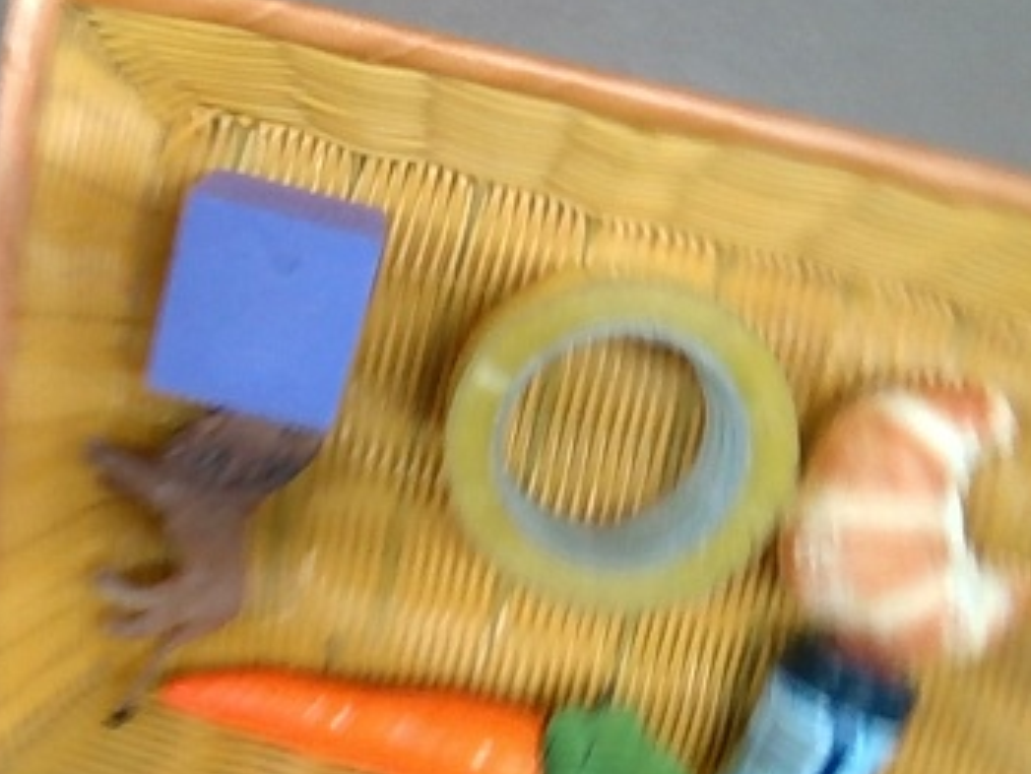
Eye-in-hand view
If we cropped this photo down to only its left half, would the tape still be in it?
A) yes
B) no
B
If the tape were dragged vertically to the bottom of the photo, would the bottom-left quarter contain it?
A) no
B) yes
A
